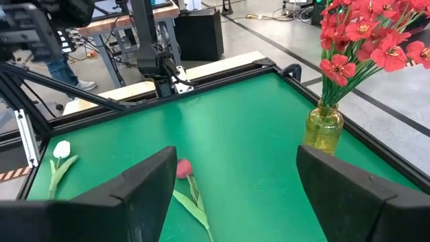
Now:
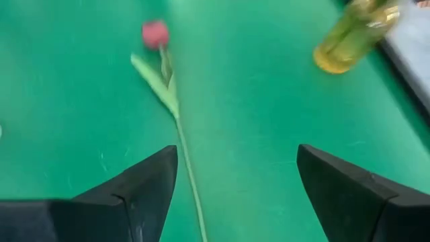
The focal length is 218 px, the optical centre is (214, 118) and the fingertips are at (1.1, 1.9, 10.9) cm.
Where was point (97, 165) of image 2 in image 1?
out of view
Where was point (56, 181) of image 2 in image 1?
out of view
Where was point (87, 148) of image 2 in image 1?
out of view
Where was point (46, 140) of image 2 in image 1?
out of view
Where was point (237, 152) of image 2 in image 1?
out of view
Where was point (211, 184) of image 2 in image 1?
out of view
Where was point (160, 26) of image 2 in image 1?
[186, 163]
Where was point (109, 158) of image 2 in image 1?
out of view
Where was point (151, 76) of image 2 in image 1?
[184, 198]
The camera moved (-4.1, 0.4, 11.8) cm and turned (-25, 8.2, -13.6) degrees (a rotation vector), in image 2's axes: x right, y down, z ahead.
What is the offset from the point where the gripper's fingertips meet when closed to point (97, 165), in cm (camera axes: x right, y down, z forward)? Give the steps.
Same point in image 1: out of view, so can't triangulate
Estimated depth ≈ 24.9 cm
Right of the camera = (x − centre x) × depth ÷ focal length = (97 − 214) × 24.9 ÷ 218 = -13.4 cm
Down from the camera = (y − centre y) × depth ÷ focal length = (165 − 118) × 24.9 ÷ 218 = 5.4 cm
Offset = (right, down, depth) − fingertips = (-13.4, 5.4, 24.9) − (1.1, 1.9, 10.9) = (-14.5, 3.5, 14.0) cm
Between the fingers? no
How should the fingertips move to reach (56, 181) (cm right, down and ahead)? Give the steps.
Same point in image 1: out of view, so can't triangulate
Estimated depth ≈ 23.7 cm
Right of the camera ≈ -17.4 cm
Down from the camera ≈ 6.9 cm
Offset = (right, down, depth) − fingertips = (-17.4, 6.9, 23.7) − (1.1, 1.9, 10.9) = (-18.5, 5.0, 12.8) cm
Between the fingers? no
